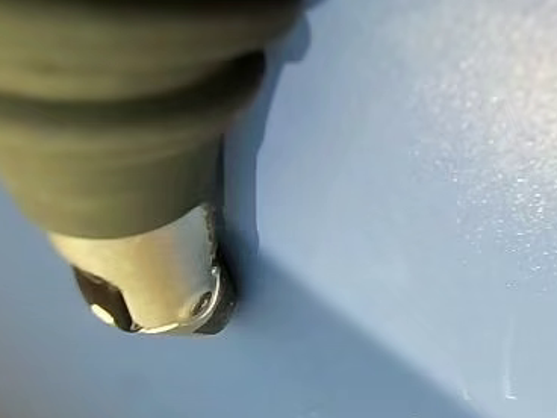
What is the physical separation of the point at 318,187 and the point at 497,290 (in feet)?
0.10

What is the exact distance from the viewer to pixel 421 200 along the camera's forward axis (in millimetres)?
67

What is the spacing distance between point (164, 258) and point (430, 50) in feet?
0.21

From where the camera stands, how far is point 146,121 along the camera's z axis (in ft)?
0.23

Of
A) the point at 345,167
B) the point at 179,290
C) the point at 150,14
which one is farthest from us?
the point at 179,290

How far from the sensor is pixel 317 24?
6.6 cm

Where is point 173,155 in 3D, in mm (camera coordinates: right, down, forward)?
(-17, -9, 80)

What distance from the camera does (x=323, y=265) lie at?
0.08 m

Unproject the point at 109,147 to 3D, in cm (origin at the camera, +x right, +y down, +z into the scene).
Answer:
(-2.3, -0.9, 7.1)

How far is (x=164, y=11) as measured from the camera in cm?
5.2

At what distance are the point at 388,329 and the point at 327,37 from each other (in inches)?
1.89

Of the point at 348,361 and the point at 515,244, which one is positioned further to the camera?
the point at 348,361

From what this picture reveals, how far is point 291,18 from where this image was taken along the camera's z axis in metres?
0.07

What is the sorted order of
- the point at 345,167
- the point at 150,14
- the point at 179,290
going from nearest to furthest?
the point at 150,14, the point at 345,167, the point at 179,290

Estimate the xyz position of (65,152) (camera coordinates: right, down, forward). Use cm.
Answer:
(-2.9, -0.8, 6.9)

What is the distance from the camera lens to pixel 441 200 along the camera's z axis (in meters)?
0.07

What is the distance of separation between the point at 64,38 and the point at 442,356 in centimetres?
7.0

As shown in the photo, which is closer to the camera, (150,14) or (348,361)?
(150,14)

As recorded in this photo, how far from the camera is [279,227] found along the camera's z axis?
8.5cm

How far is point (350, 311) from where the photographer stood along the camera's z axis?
8.2 centimetres

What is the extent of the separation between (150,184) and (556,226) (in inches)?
2.53

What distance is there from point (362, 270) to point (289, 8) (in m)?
0.04
